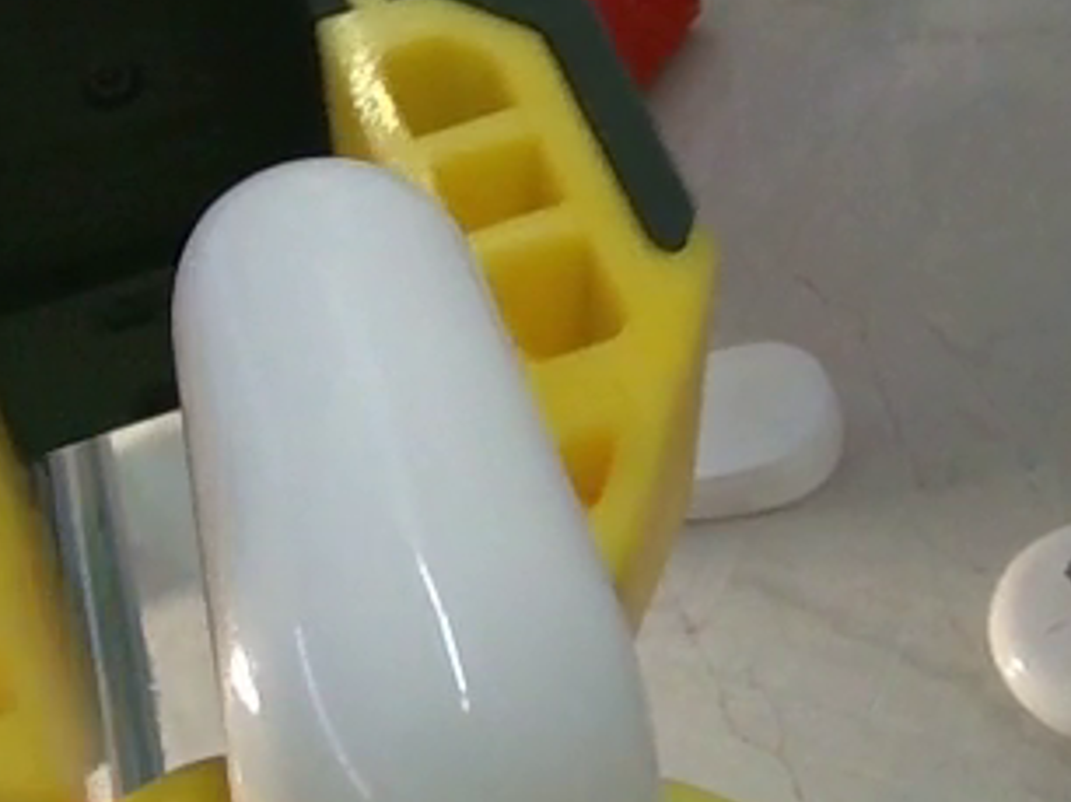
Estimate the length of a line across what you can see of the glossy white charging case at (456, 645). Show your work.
Real size: about 2.1 cm
Edges: (219, 675), (629, 624)
Size in pixels = sqrt((629 - 219)^2 + (675 - 624)^2) = 413 px
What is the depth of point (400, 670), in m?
0.06
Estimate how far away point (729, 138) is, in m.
0.45
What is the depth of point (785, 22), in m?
0.48
